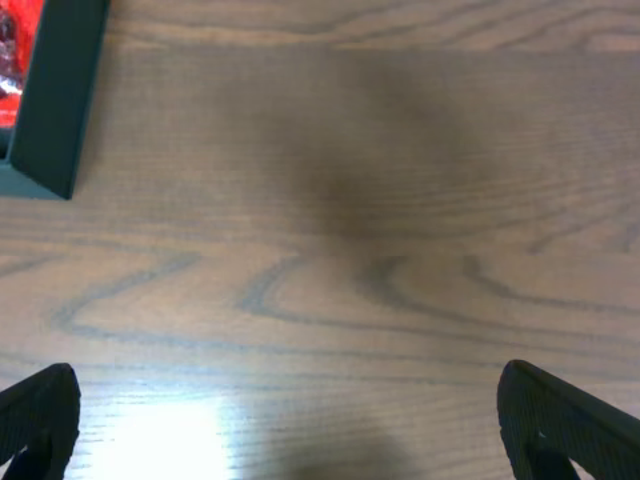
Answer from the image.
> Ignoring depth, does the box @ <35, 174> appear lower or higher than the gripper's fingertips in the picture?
higher
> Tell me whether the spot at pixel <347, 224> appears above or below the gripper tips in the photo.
above
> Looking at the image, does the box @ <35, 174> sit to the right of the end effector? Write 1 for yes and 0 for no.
0
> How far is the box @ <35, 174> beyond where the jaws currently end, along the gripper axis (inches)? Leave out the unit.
8.0
